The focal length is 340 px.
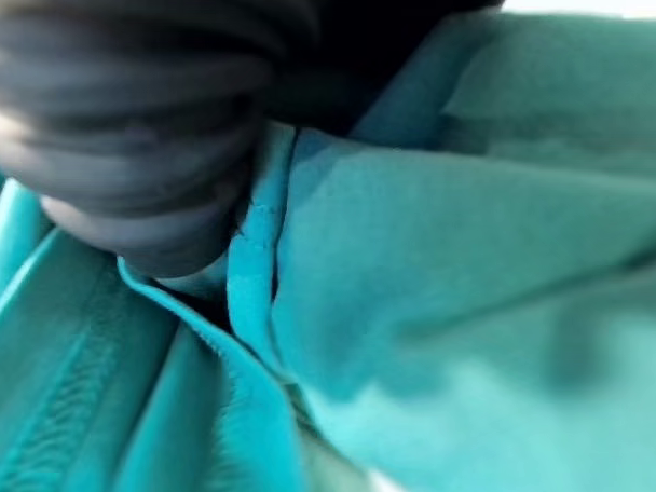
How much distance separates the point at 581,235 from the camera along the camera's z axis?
57 mm

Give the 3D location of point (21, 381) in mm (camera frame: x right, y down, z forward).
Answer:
(-57, 25, 59)

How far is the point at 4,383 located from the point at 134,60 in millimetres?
63

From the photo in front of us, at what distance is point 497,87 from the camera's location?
0.225 ft

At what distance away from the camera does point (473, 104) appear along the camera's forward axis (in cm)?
7.1

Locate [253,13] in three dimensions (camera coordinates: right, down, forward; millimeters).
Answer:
(-11, -33, 51)

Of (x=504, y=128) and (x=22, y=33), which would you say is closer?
(x=22, y=33)

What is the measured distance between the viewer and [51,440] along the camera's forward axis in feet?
0.192

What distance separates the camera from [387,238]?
2.52 inches

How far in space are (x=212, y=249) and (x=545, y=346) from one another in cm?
6.0

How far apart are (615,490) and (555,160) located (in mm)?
51

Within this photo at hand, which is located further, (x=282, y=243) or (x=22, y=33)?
(x=282, y=243)

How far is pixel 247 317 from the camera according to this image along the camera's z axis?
0.221ft

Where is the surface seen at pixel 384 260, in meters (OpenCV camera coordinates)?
(0.011, 0.003, 0.064)

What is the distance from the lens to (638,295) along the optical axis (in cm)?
4.8

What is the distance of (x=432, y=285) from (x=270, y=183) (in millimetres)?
37

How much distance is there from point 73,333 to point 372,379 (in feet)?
0.196

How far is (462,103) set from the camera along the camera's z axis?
7.2 centimetres

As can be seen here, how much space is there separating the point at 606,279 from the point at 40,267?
0.106m

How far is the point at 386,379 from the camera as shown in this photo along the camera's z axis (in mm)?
56
